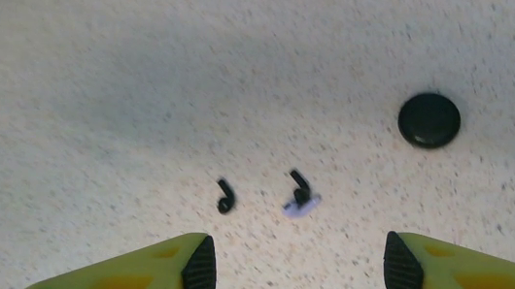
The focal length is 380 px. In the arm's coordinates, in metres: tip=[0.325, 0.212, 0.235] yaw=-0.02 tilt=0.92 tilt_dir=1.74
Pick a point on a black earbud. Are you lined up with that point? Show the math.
Black earbud: pixel (226, 203)
Where the gripper would land if lowered straight down: (370, 275)
Error right in the image ≈ -0.119 m
Error up in the image ≈ 0.060 m
Image right, in the arm's axes = (cos(yaw), sin(yaw)) = (cos(-0.02), sin(-0.02)) = (1.000, -0.020)
Image up, in the arm's axes = (-sin(yaw), cos(yaw)) = (0.020, 1.000)
Move = error right · image right + error up · image up = -0.119 · (1.000, -0.020) + 0.060 · (0.020, 1.000) = (-0.118, 0.062) m
New position = tip + move = (0.325, 0.212) + (-0.118, 0.062) = (0.207, 0.274) m
Distance to move = √((-0.118)² + 0.062²) = 0.133 m
Lined up (within 0.02 m)? 0.133 ≥ 0.02, so no
